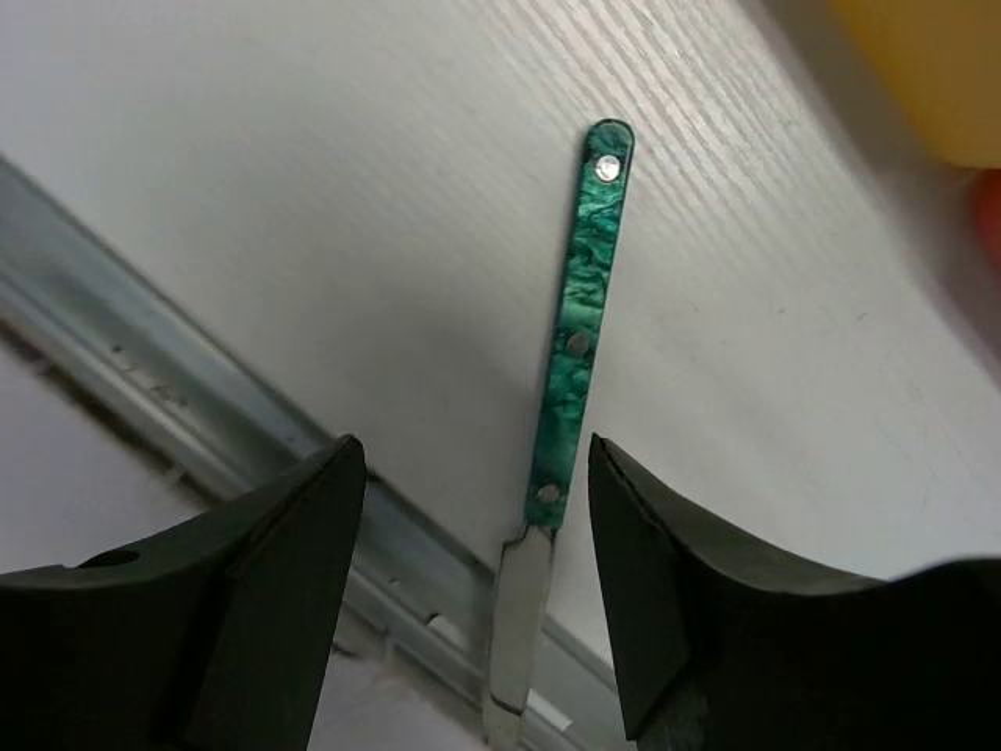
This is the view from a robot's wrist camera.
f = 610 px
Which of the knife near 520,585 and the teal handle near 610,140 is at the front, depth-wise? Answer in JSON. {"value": "teal handle"}
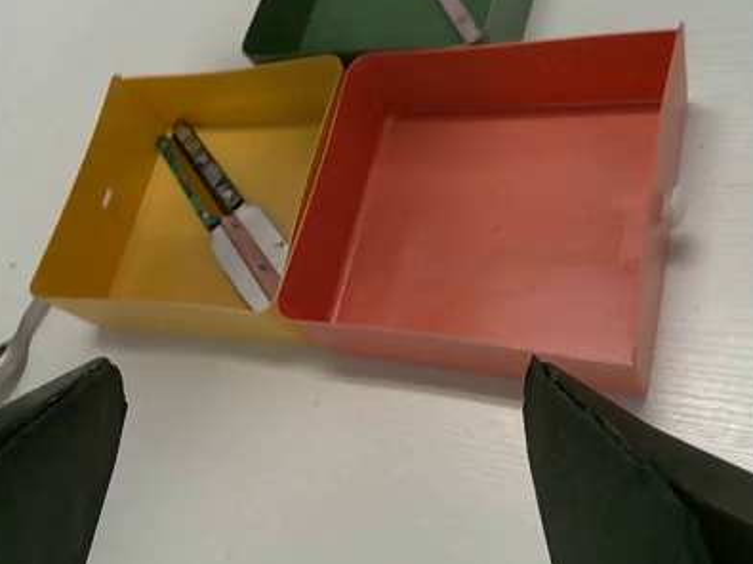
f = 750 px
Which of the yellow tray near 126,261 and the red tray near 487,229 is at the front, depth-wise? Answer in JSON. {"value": "red tray"}
